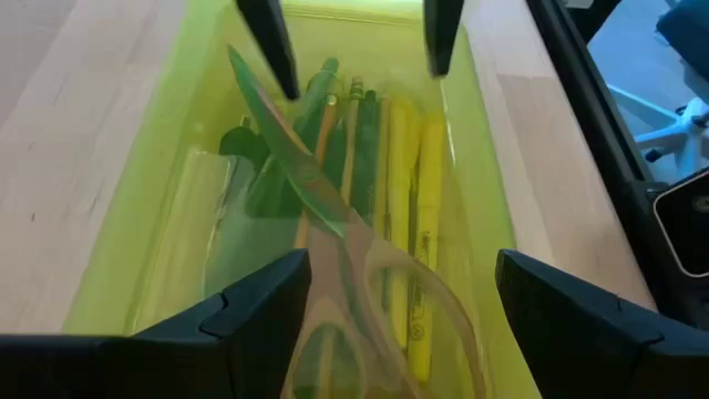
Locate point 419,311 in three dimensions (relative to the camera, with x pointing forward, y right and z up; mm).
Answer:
(143, 25, -43)

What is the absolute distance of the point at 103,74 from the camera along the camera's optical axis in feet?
0.621

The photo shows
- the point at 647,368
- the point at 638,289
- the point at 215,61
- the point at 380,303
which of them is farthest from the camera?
the point at 215,61

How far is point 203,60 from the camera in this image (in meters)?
0.201

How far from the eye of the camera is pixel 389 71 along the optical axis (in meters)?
0.207

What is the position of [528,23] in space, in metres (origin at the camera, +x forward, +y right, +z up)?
(0.246, 0.118, 0.124)

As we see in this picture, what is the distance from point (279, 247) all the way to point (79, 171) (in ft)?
0.333

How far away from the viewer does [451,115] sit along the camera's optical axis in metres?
0.194

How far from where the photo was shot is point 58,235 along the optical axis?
148mm

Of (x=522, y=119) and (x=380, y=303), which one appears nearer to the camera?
(x=380, y=303)

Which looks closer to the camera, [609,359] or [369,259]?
[609,359]

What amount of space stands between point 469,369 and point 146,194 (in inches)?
6.07

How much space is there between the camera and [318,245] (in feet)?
0.497

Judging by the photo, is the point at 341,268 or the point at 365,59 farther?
the point at 365,59

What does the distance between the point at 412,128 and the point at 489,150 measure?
0.135 feet

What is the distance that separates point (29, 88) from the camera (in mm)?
181

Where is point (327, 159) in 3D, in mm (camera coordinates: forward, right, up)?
(171, -14, 21)

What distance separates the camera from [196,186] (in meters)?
0.162

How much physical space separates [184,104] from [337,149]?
0.275 feet

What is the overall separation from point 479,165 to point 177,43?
0.597 ft

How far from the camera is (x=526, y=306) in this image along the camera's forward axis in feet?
0.284

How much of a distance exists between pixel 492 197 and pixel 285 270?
121 mm

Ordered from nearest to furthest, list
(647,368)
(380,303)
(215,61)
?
(647,368), (380,303), (215,61)
